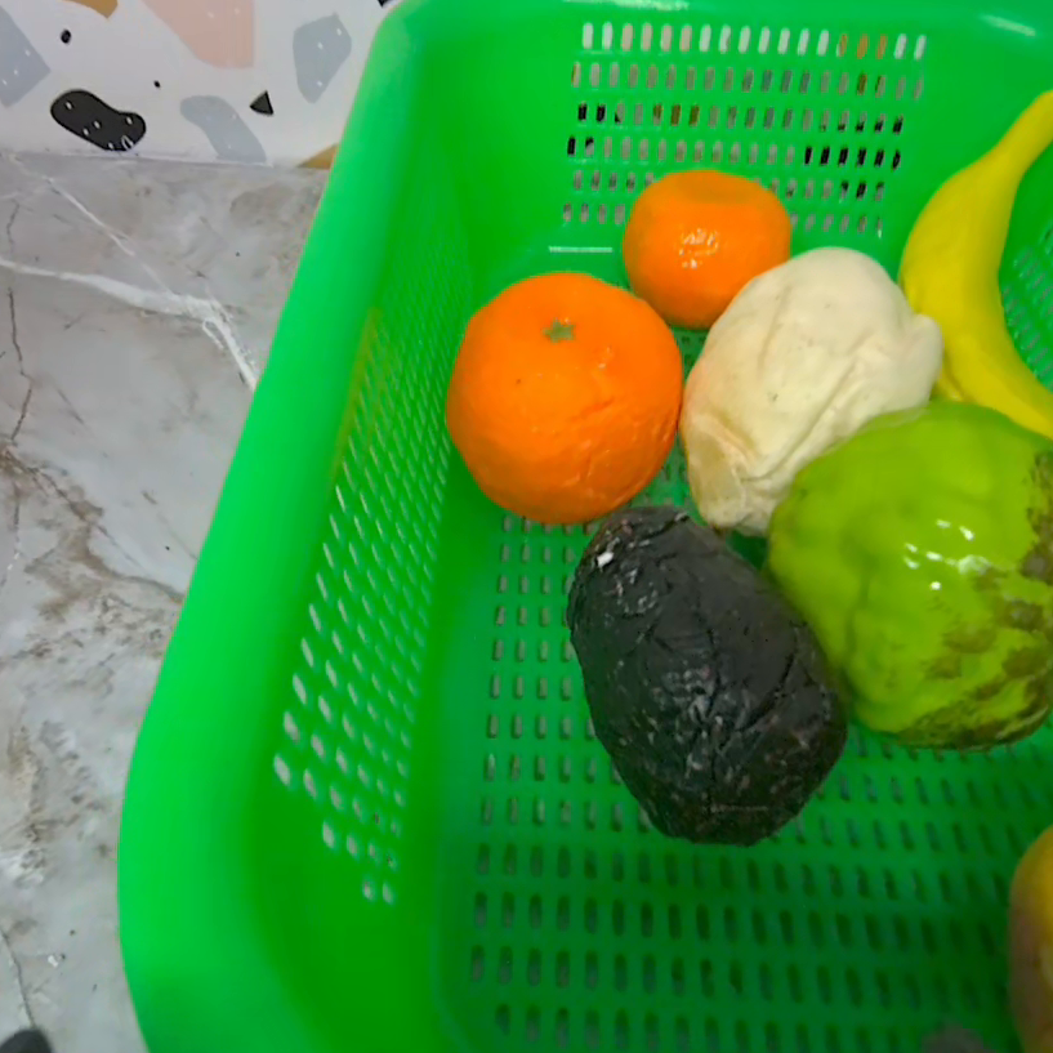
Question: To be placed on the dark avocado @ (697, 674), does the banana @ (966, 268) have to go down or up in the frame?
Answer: down

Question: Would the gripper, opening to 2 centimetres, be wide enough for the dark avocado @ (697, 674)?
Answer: no

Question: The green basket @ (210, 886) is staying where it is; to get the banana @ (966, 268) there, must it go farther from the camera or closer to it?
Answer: closer

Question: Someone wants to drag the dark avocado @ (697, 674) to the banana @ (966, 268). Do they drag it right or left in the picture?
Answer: right

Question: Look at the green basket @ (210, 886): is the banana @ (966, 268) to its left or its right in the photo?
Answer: right

